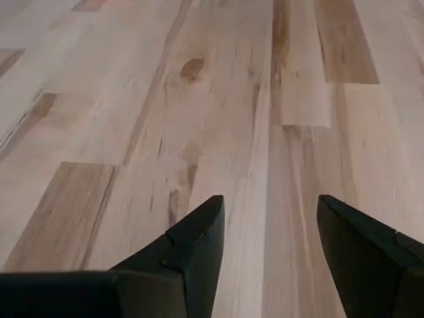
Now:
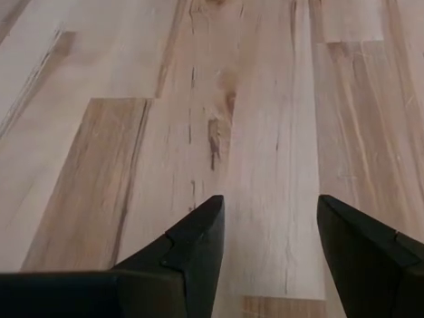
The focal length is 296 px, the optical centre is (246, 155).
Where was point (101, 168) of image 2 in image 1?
[62, 232]
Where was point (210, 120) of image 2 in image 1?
[171, 192]
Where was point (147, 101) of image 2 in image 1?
[114, 168]
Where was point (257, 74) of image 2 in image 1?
[219, 150]
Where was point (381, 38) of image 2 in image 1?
[329, 125]
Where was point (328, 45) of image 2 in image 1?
[283, 127]
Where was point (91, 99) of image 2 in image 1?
[62, 162]
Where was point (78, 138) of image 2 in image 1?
[43, 200]
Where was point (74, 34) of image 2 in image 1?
[54, 97]
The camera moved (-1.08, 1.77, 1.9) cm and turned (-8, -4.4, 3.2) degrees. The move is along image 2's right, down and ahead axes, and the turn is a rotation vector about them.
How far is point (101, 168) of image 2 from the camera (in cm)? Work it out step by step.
Same point in image 1: (62, 232)
Lens distortion: small
Corrected for the turn = (62, 232) rotated by (8, 4.4, -3.2) degrees = (100, 196)
Shift in y = 196 − 168 = 28 px
Pixels from centre = 196 − 155 = 41 px
Depth = (focal length × move down − pixels from centre × move ahead) ÷ shift = (296 × 1.77 − 41 × 1.9) ÷ 28 = (523.92 − 77.9) ÷ 28 = 446.02 ÷ 28 = 15.9 cm
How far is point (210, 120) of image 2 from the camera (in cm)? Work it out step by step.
Same point in image 1: (171, 192)
Lens distortion: small
Corrected for the turn = (171, 192) rotated by (8, 4.4, -3.2) degrees = (196, 154)
Shift in y = 154 − 120 = 34 px
Pixels from centre = 154 − 155 = -1 px
Depth = (focal length × move down − pixels from centre × move ahead) ÷ shift = (296 × 1.77 − (-1) × 1.9) ÷ 34 = (523.92 − (-1.9)) ÷ 34 = 525.82 ÷ 34 = 15.5 cm
